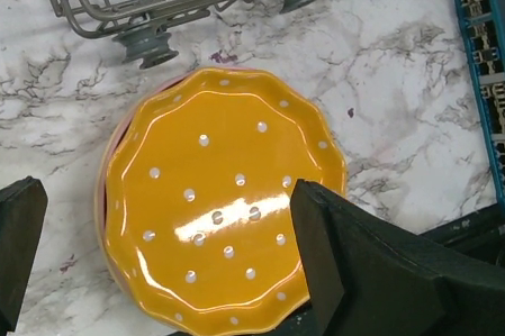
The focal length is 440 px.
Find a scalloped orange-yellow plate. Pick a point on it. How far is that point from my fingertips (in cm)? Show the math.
Where the fingertips would meet: at (167, 191), depth ≈ 14.9 cm
Scalloped orange-yellow plate: at (209, 159), depth ≈ 32.9 cm
Ahead = object depth - fingertip depth = 32.9 - 14.9 = 18.0 cm
Right of the fingertips ≈ 2.4 cm
Down from the fingertips ≈ -0.2 cm
Total distance = sqrt(ahead^2 + right^2 + down^2) = sqrt(18.0^2 + 2.4^2 + (-0.2)^2) = 18.2 cm
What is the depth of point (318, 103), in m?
0.413
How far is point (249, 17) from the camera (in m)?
0.386
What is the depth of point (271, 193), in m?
0.346
